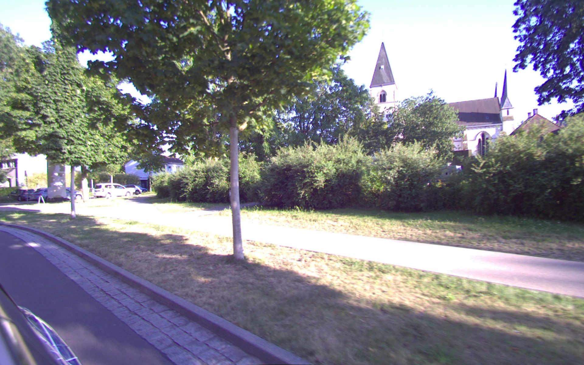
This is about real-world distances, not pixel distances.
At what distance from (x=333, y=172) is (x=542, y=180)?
580 cm

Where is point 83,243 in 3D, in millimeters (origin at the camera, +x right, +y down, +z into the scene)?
(-5163, 1524, 7690)

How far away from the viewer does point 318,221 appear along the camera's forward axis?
9447 millimetres

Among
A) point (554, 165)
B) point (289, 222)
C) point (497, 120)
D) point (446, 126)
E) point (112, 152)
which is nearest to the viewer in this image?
point (554, 165)

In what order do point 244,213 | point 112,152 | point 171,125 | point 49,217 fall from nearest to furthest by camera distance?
1. point 171,125
2. point 244,213
3. point 49,217
4. point 112,152

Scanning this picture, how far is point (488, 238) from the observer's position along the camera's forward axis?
20.8 ft

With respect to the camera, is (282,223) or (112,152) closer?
(282,223)

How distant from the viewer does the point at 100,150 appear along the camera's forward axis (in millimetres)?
13126

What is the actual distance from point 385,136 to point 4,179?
54438 mm

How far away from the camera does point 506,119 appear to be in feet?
228

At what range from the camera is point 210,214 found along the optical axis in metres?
13.6

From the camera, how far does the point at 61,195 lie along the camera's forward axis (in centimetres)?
2847

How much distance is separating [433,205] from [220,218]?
310 inches

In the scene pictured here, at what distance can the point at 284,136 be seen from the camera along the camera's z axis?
42.1 m

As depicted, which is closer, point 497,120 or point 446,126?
point 446,126

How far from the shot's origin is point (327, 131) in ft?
145

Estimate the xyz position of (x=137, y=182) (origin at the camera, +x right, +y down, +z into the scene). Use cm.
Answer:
(-2882, 23, 5855)

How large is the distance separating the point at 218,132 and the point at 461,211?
301 inches

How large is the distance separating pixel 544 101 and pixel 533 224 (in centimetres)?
3086

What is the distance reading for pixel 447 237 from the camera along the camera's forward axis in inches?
263

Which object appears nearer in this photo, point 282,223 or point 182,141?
point 182,141

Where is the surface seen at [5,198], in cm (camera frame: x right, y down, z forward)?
(-3384, 198, 3637)

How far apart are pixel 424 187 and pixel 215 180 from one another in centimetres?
1119
